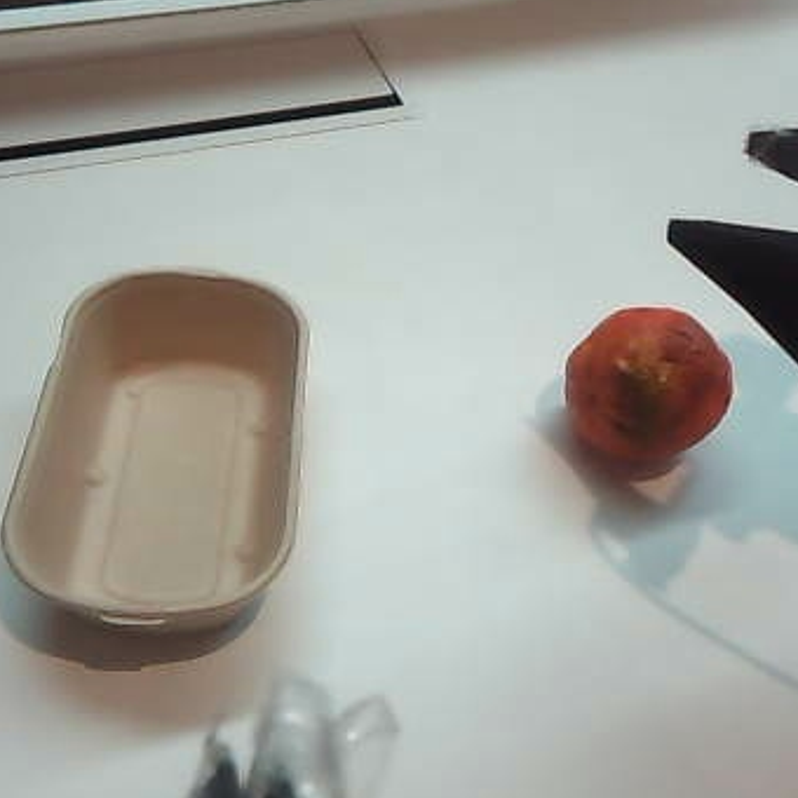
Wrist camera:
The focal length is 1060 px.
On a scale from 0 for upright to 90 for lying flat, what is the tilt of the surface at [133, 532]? 89°.
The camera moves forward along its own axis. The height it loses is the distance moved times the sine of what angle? 49°.
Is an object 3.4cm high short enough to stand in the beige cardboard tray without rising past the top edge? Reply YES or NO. YES.
